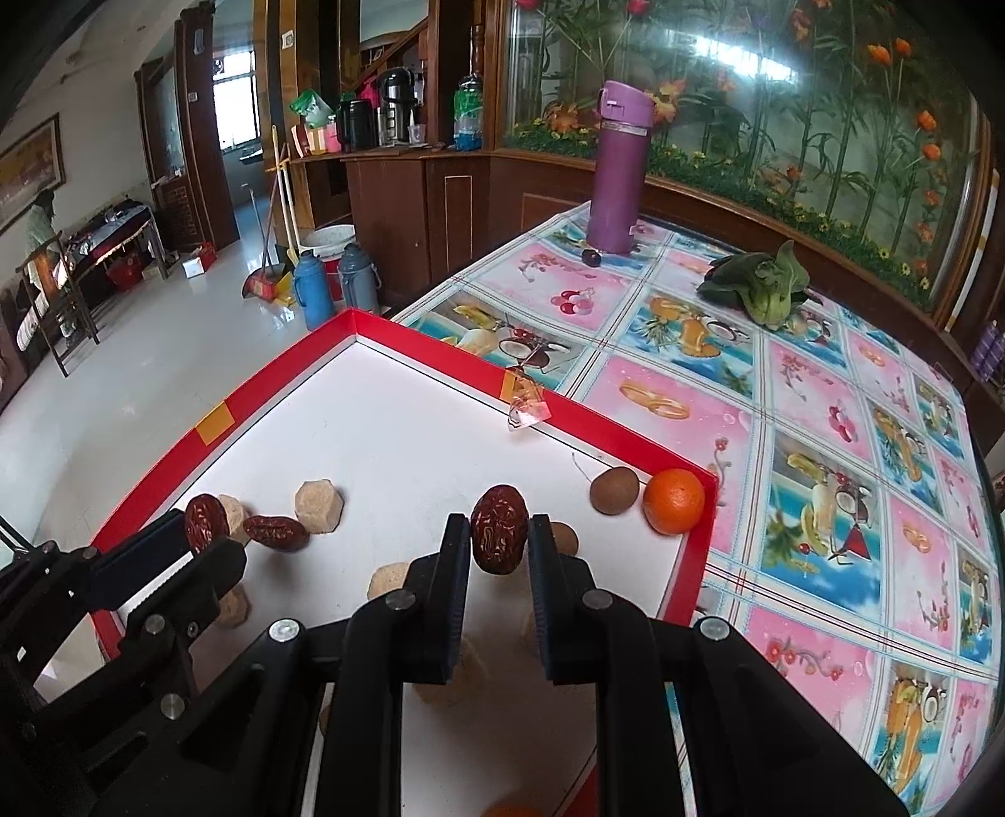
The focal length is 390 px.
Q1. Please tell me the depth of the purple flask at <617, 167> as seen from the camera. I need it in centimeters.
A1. Around 36.4 centimeters

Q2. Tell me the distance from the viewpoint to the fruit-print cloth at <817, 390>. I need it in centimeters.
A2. Around 28.3 centimeters

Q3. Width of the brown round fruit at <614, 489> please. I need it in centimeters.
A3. Around 2.7 centimeters

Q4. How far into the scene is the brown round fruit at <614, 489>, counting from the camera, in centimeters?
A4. Around 18.4 centimeters

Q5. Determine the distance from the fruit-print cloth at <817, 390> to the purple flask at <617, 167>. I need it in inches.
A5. Around 12.9 inches

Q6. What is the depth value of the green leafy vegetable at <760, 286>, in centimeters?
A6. Around 31.9 centimeters

